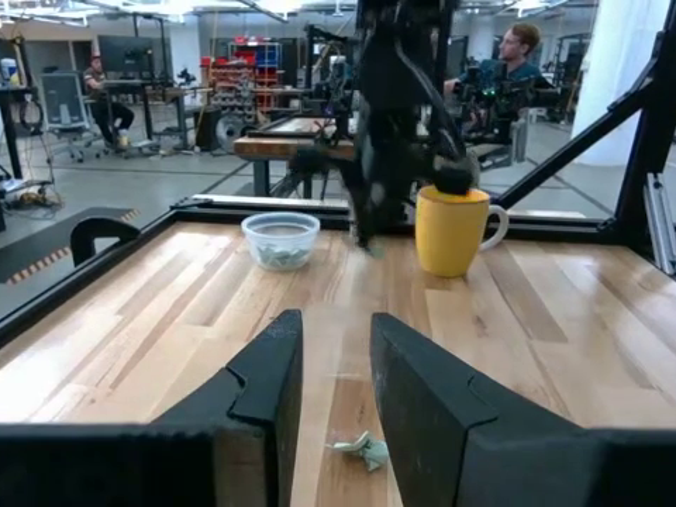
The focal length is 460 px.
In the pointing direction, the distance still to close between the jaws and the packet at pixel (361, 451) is 151 mm.
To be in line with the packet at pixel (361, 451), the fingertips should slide 31 mm to the right.
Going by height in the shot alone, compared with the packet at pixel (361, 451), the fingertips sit higher.
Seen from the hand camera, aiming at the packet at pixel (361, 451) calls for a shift down.
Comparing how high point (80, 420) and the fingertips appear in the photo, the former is lower.
